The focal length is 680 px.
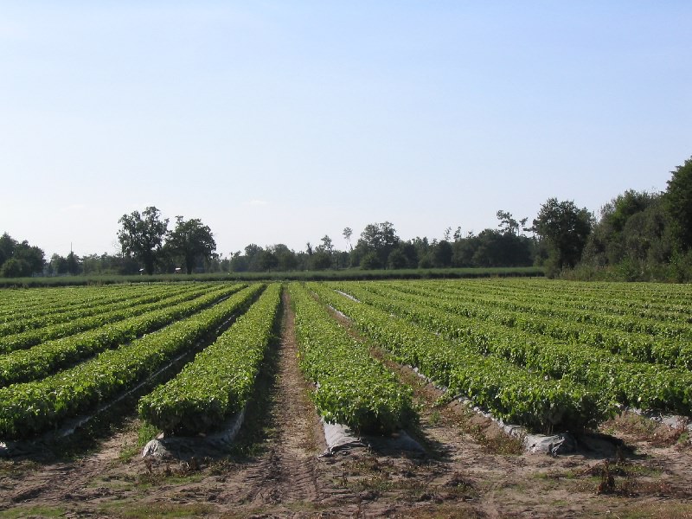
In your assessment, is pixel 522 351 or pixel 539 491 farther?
pixel 522 351

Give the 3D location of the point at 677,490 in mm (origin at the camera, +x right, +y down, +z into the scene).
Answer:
(4045, 2811, 8281)

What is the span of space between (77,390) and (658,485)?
9522mm

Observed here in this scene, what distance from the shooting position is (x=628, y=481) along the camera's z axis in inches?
336

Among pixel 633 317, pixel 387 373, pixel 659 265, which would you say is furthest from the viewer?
pixel 659 265

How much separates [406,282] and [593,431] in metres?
66.1

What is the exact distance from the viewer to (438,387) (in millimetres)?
15344

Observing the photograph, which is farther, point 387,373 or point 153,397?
point 387,373

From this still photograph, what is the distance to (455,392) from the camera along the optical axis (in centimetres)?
1395

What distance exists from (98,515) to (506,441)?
20.5 ft

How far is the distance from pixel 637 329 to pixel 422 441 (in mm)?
14776

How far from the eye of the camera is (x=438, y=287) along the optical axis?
58031mm

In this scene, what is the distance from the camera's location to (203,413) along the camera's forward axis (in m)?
10.7

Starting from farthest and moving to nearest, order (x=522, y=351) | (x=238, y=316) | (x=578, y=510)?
(x=238, y=316) → (x=522, y=351) → (x=578, y=510)

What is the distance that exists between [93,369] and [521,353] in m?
10.1

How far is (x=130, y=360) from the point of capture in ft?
53.2

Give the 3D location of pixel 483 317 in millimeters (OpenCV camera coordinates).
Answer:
(5891, 2493, 29000)

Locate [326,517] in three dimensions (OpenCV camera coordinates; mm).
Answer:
(-221, 2930, 7707)

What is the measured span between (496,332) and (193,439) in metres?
11.7

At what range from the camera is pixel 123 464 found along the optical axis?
10.1 meters

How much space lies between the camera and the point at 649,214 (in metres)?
70.1

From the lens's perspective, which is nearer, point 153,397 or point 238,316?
point 153,397

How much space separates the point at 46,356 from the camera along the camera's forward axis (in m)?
17.8
